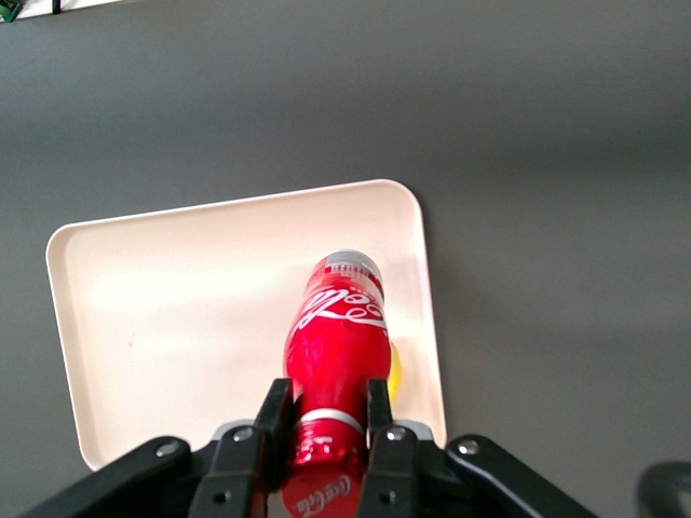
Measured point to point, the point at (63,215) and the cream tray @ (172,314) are 15.5 centimetres apart.
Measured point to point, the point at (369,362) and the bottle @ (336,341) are 1.5 centimetres apart.
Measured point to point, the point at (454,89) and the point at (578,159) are 12.3 centimetres apart.
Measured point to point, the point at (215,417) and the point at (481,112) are 38.4 centimetres apart.
